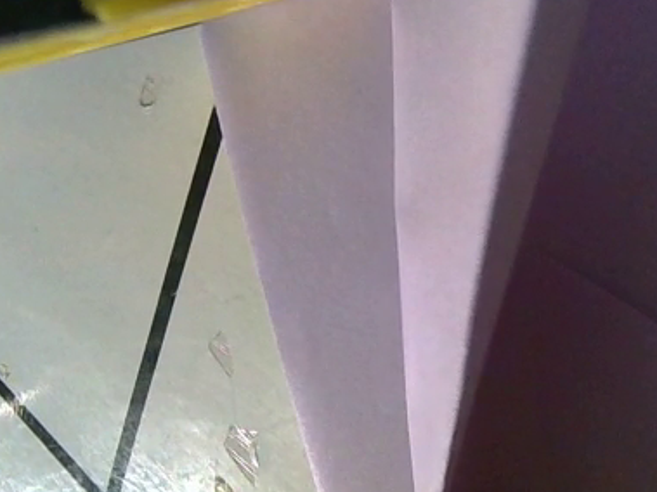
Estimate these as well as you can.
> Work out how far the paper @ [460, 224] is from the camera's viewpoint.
91 millimeters
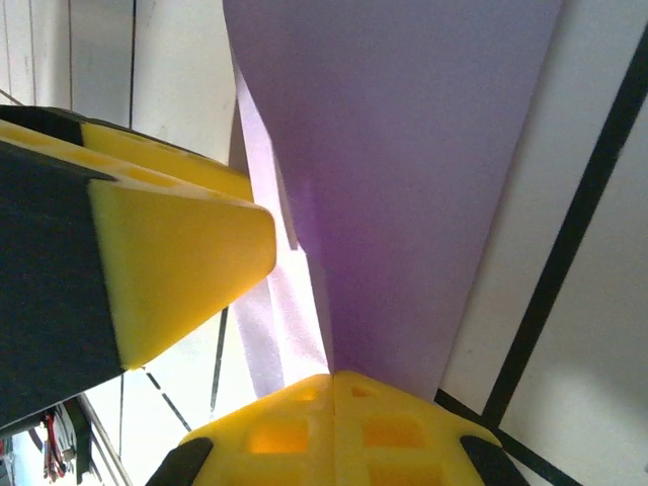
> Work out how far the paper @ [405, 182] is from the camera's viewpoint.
93 millimeters
